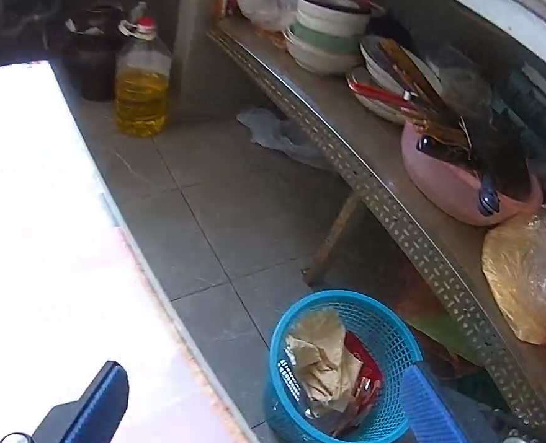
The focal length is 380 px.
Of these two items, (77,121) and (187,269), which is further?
(77,121)

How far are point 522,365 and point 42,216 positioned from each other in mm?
557

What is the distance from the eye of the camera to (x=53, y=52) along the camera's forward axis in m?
1.189

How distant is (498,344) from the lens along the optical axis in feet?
1.410

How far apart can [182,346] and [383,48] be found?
1.753ft

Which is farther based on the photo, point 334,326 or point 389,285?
point 389,285

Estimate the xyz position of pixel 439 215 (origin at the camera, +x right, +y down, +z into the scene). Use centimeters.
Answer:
(25.8, -1.5, 55.5)

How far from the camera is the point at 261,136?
1145 millimetres

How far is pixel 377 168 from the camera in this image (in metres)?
0.592

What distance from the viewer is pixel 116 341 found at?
0.662 feet

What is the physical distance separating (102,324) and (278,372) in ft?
1.063

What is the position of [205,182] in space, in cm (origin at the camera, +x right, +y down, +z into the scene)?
(-17.6, -10.4, 99.5)

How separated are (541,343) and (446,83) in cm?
50.3

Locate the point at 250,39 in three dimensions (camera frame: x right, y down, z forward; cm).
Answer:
(-5.0, -43.7, 83.8)

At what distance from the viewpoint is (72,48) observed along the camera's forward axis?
0.970m

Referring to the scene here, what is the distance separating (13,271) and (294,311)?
406mm

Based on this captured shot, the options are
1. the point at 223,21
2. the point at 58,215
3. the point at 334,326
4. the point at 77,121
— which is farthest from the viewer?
the point at 77,121

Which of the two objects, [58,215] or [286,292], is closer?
[58,215]

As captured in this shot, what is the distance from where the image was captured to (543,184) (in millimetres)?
617

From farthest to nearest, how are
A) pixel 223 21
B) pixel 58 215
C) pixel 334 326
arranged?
pixel 223 21
pixel 334 326
pixel 58 215

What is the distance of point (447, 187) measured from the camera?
1.687 feet

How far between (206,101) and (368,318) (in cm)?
81.4

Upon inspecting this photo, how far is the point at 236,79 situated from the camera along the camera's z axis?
1107 millimetres
